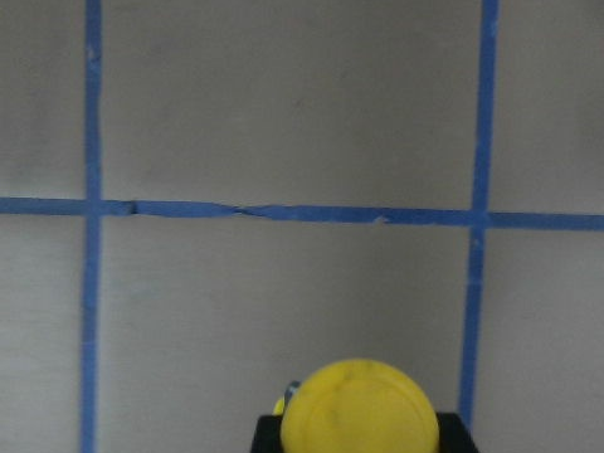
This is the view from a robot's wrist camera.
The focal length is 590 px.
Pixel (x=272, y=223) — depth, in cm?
36.1 cm.
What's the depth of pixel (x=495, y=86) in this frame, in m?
0.352 m.
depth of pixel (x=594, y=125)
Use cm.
35.3 cm.
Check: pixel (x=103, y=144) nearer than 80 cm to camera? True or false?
True.
